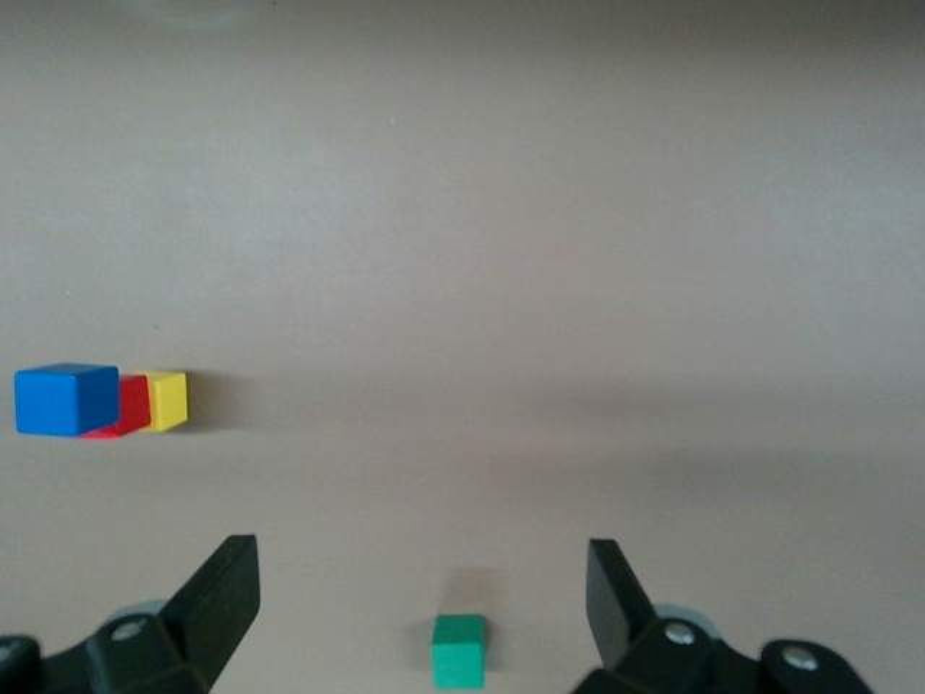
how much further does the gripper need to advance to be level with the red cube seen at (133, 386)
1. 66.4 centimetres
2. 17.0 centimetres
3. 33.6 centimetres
3

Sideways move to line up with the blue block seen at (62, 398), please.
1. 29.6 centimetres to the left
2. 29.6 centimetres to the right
1

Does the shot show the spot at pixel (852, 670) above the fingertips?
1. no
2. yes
1

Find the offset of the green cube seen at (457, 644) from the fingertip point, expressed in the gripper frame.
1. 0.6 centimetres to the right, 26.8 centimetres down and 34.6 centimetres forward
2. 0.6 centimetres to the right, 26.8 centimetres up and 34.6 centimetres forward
1

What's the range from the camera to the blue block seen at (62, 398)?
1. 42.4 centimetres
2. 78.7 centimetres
1

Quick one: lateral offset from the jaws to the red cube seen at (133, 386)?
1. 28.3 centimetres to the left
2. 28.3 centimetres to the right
1

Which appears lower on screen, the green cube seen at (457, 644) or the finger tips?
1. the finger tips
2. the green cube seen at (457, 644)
2

